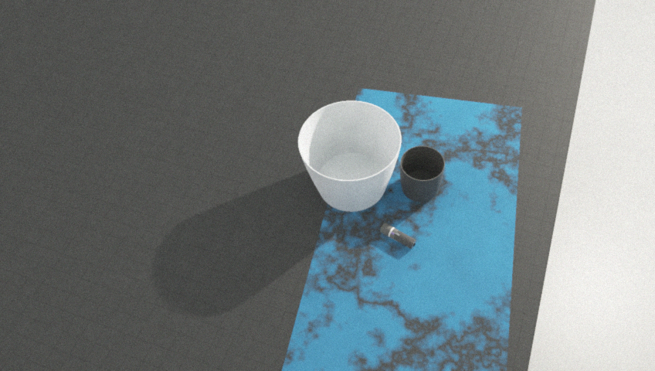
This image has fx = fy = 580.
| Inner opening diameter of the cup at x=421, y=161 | 6 cm |
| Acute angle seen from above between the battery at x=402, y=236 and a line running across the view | 35 deg |
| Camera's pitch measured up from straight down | 35 deg |
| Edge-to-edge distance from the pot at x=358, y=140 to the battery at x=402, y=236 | 4 cm |
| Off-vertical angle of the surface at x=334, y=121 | 10 deg |
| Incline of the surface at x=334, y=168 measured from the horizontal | 0 deg |
